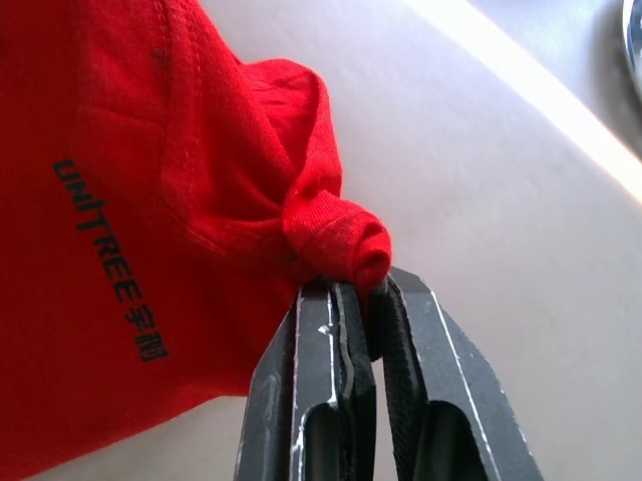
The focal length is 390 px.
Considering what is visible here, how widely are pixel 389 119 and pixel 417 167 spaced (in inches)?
0.94

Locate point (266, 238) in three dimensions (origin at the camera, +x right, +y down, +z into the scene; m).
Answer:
(-0.013, 0.000, 0.094)

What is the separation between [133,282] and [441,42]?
0.540 feet

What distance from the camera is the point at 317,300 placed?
7.6 centimetres

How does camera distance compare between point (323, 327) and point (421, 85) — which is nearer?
point (323, 327)

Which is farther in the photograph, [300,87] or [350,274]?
[300,87]

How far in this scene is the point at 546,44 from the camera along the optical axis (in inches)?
7.58

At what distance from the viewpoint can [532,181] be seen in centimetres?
17.8

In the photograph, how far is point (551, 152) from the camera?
18.1 cm

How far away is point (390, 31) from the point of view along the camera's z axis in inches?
6.85

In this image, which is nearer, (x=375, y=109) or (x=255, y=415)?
(x=255, y=415)

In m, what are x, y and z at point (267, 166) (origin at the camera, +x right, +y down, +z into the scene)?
(-0.014, -0.019, 0.102)

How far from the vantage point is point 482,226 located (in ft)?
0.560

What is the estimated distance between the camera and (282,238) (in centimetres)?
9.2

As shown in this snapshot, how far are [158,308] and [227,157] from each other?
5.0 cm

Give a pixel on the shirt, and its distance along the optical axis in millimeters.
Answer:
(111, 256), 116 millimeters

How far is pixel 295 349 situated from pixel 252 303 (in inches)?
1.57

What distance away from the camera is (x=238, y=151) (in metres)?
0.103
